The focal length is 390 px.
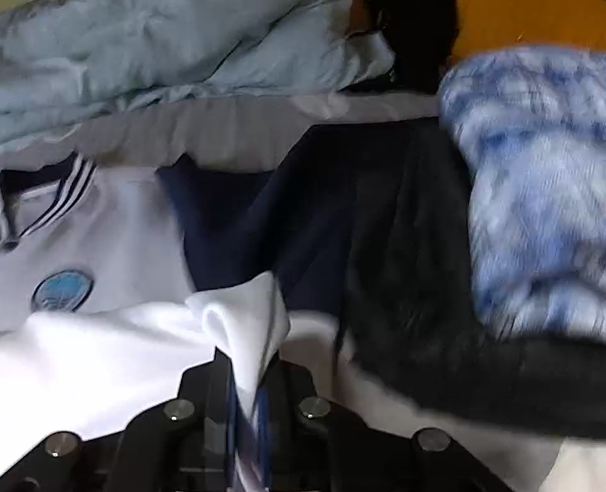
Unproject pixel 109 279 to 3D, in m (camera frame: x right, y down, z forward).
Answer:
(-0.157, 0.028, 0.286)

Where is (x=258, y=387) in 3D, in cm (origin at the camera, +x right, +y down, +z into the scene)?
(-1.0, 3.6, 9.2)

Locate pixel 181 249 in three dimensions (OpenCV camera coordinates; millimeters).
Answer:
(-99, 3, 303)

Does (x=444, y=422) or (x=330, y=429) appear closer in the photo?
(x=330, y=429)

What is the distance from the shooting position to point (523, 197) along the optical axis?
0.125 metres

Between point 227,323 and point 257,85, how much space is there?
1.831 feet

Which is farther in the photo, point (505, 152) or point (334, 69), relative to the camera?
point (334, 69)

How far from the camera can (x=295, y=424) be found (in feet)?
0.258

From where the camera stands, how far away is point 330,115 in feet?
1.672

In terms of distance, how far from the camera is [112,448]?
2.50 inches

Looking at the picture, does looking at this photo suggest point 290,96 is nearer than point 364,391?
No

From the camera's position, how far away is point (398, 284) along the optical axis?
0.635 ft

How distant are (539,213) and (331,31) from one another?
0.537m

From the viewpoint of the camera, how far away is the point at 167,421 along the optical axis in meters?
0.070

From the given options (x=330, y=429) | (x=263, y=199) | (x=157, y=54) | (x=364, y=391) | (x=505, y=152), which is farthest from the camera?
(x=157, y=54)

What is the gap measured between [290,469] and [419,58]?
682mm

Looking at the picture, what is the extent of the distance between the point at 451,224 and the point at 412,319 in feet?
0.175

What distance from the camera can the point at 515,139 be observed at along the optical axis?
0.144m

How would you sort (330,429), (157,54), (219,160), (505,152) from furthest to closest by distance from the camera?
(157,54), (219,160), (505,152), (330,429)

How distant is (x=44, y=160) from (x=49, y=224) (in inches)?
7.98

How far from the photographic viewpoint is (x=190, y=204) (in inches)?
12.58

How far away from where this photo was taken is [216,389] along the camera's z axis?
8.6cm

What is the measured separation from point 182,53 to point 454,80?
1.506ft
